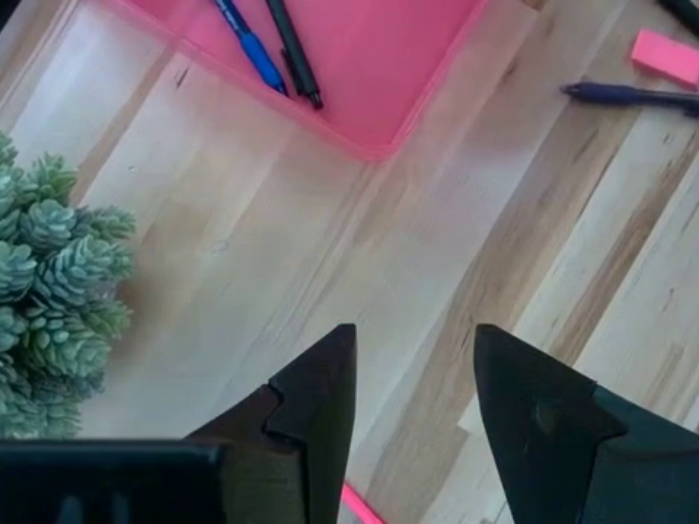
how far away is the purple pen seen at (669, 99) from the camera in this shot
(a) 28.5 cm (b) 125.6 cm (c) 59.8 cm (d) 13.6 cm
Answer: a
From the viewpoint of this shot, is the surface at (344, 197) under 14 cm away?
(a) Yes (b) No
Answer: b
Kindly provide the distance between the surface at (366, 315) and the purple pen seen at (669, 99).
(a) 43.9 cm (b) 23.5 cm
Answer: b
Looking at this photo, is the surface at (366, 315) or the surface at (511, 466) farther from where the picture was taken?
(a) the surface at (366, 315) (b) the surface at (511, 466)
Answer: a
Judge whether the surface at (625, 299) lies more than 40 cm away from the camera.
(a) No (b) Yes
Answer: a
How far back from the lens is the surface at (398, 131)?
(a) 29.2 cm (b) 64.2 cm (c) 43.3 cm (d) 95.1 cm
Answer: a
